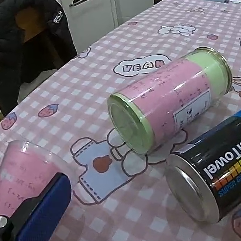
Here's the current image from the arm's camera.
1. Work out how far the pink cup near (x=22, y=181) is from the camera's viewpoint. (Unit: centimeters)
Roughly 14.9 cm from the viewpoint.
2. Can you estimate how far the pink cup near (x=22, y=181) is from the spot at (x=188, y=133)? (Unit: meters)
Roughly 0.177 m.
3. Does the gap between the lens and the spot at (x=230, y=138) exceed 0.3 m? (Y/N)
N
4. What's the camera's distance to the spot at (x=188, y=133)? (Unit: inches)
Somewhere near 9.6 in.
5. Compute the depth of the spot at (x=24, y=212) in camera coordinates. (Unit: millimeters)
Roughly 83 mm.
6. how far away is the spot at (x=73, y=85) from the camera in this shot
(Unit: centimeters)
35.0 cm, roughly.
